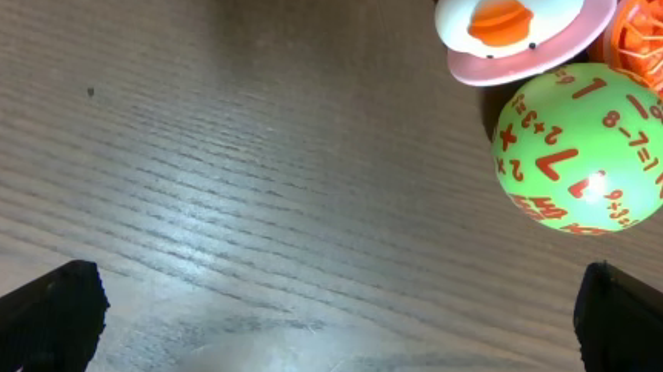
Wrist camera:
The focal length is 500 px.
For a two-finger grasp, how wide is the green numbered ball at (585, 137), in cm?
6 cm.
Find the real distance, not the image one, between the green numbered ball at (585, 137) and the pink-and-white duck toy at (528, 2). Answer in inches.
2 in.
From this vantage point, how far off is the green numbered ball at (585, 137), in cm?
17 cm.
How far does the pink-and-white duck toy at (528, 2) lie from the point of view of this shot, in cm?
17 cm.
